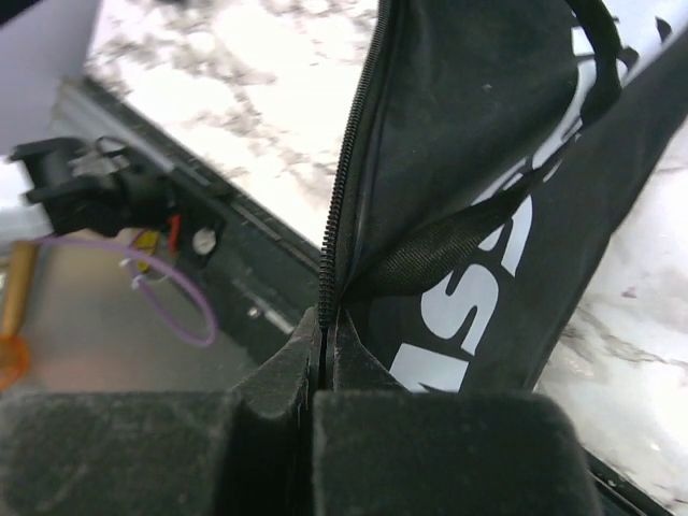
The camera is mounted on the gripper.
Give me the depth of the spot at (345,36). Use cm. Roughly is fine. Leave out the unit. 37
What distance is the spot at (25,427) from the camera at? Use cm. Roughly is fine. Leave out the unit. 3
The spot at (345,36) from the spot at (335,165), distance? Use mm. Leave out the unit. 114
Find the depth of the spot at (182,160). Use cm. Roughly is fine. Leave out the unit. 49
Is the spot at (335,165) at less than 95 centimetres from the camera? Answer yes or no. Yes
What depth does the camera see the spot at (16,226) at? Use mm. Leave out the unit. 361
